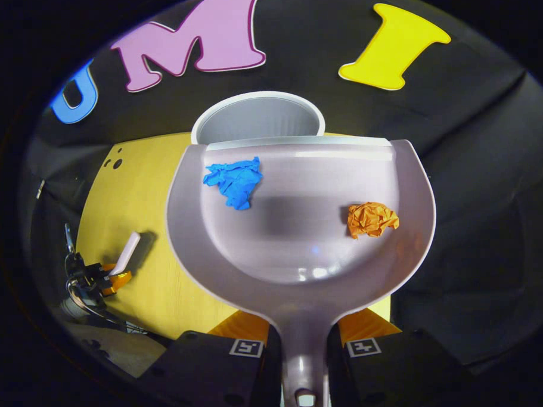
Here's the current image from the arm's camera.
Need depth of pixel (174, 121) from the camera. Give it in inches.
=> 20.5 in from the camera.
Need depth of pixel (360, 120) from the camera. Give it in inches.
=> 18.5 in from the camera.
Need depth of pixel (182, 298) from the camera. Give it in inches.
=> 15.8 in from the camera.
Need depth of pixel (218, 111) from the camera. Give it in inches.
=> 13.0 in from the camera.
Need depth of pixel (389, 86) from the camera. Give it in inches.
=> 11.5 in from the camera.
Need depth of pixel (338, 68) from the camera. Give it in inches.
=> 11.0 in from the camera.
